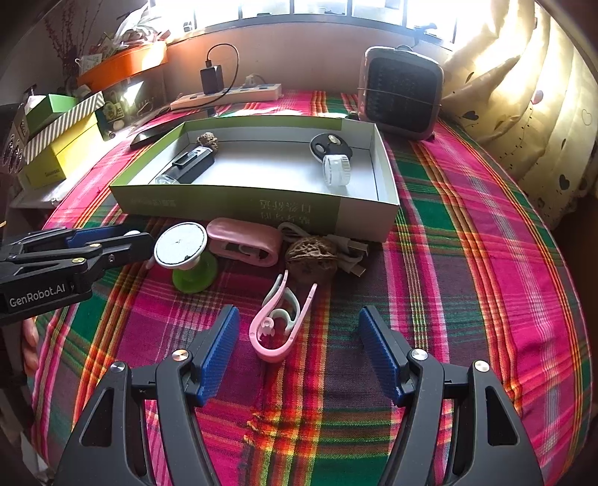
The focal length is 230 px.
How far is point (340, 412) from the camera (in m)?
0.091
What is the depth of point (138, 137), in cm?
29.9
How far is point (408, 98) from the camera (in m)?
0.227
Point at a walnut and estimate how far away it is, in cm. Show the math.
Location: (310, 257)
Opposite edges: (285, 260), (337, 260)
Size in pixels = 337 - 285 = 52 px
Real size ≈ 2.9 cm
Depth = focal length · real size / size in pixels = 230 · 2.9 / 52 = 12.8 cm
